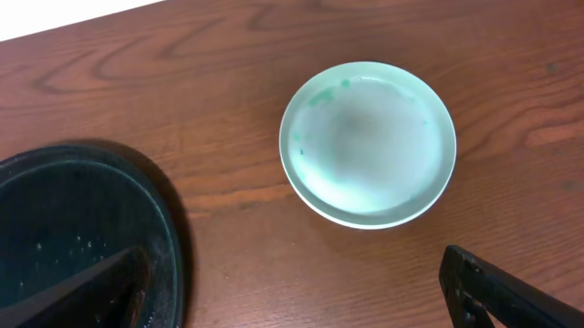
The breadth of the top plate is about 19 centimetres.
